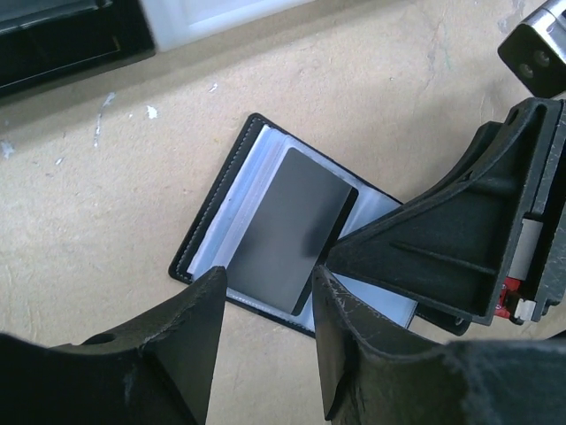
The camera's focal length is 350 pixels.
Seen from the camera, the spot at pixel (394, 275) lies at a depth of 7.2 inches.
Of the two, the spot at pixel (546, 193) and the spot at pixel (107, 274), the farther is the spot at pixel (107, 274).
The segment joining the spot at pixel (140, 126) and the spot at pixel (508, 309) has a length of 8.1 inches.
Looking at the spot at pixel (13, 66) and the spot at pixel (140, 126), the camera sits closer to the spot at pixel (13, 66).
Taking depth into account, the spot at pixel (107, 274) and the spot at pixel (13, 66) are 4.1 inches apart.
